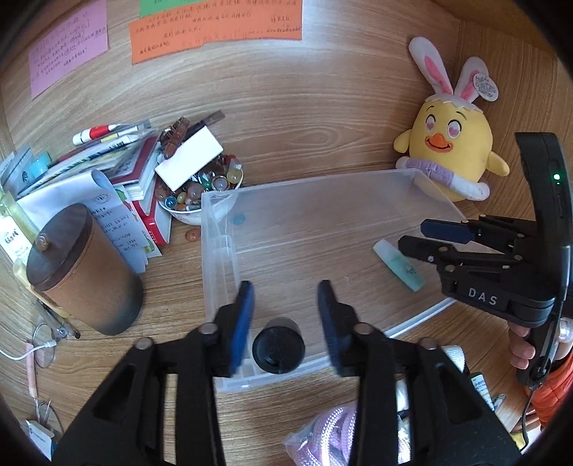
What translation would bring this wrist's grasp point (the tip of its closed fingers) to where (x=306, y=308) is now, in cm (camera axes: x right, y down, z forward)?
(2.0, 3.8, 7.0)

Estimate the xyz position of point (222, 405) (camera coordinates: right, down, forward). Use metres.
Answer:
(-0.053, 0.145, 0.135)

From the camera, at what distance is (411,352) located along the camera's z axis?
2.55 inches

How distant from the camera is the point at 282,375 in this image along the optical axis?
0.10m

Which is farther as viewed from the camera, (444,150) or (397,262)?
(444,150)

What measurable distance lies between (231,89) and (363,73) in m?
0.19

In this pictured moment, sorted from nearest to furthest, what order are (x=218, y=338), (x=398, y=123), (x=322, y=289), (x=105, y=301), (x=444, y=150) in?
(x=218, y=338)
(x=322, y=289)
(x=105, y=301)
(x=444, y=150)
(x=398, y=123)

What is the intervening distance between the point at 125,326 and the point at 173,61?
298mm

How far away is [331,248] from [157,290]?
203 millimetres

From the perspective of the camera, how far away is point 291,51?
0.682ft

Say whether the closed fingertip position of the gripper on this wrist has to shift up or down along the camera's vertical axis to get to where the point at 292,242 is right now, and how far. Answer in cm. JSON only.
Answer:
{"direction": "up", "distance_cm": 2.3}

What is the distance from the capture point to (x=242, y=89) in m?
0.23

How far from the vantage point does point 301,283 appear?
0.715ft

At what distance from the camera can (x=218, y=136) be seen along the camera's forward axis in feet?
0.88

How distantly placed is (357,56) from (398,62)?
3.18 inches

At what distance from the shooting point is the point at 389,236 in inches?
10.25

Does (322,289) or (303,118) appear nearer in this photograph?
(322,289)

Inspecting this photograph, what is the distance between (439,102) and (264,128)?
274mm

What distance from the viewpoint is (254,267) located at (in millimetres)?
230

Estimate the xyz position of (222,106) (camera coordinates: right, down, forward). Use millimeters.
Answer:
(-82, -160, 241)

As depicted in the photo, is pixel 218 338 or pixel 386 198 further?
pixel 386 198

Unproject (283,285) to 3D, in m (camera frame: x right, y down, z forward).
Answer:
(-0.003, 0.054, 0.217)

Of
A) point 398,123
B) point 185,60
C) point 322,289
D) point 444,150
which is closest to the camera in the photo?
point 322,289

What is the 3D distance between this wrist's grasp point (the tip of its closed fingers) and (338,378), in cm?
10.3

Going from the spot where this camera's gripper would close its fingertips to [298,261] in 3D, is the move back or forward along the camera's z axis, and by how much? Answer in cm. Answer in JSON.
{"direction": "forward", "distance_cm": 10.6}

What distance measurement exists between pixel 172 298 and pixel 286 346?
168 mm

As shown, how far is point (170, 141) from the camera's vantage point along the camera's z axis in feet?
0.58
